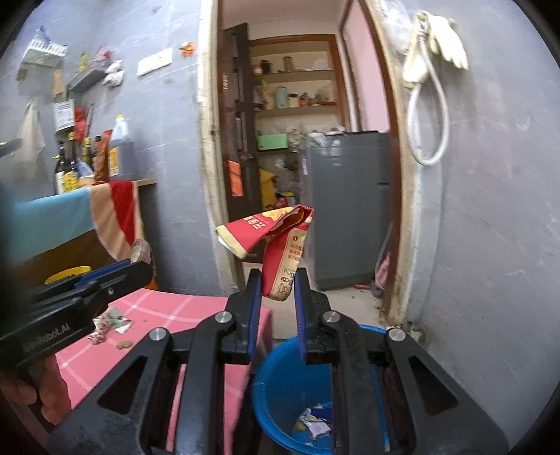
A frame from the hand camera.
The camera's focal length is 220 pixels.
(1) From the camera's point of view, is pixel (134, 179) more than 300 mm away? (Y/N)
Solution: Y
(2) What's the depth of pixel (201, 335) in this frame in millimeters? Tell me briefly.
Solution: Roughly 64 mm.
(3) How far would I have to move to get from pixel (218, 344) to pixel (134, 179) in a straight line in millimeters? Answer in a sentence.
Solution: I get 710 mm.
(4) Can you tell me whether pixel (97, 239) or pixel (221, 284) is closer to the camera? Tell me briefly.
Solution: Closer: pixel (97, 239)
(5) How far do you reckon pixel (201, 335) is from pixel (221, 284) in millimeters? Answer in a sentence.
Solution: They're about 778 mm apart.
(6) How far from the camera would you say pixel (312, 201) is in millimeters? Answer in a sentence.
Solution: I'd estimate 1068 mm.
